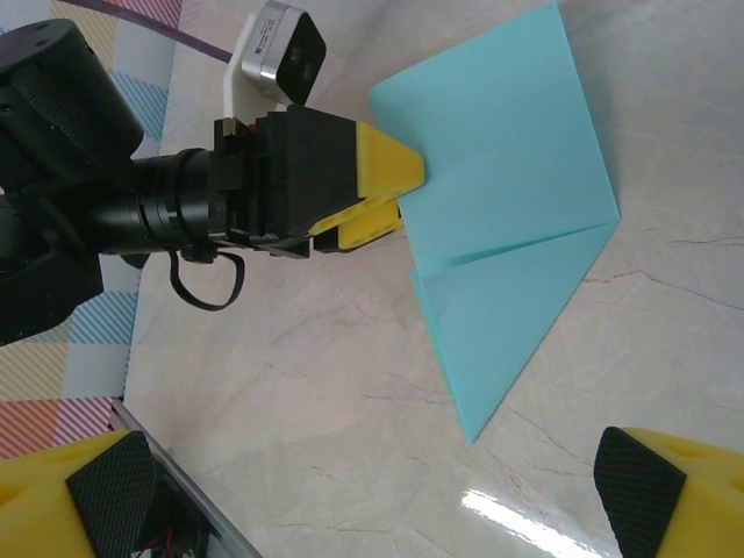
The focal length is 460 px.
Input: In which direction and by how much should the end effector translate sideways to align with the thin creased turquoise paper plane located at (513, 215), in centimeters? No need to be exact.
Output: 7 right
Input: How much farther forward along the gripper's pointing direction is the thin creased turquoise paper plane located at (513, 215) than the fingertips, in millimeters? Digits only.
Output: 134
